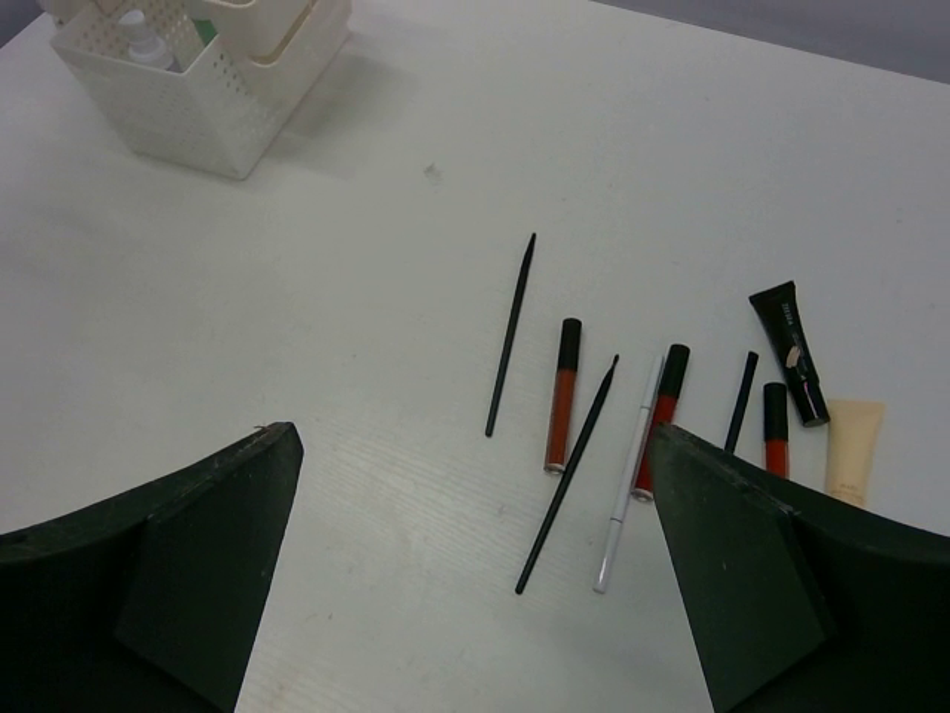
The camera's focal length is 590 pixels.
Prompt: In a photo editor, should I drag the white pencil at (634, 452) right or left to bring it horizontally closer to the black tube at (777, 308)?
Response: Right

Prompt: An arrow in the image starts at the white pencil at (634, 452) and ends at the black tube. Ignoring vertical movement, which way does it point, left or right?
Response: Right

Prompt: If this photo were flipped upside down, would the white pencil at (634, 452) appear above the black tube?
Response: Yes

